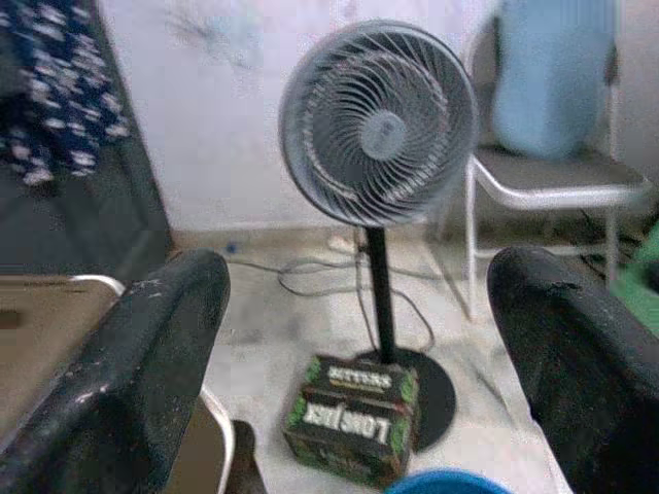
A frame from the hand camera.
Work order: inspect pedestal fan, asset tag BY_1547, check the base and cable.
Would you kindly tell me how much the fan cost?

Sorry, the photo can't tell me that.

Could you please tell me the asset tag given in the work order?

BY_1547

Of the standing fan at pixel (375, 129) and pixel (500, 94), is the latter farther from the camera?

yes

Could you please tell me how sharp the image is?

Rather blurry and grainy.

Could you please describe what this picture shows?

Two dark gripper fingers frame a room with a pedestal fan, a printed carton on the floor, a chair and some loose cables near a pale wall.

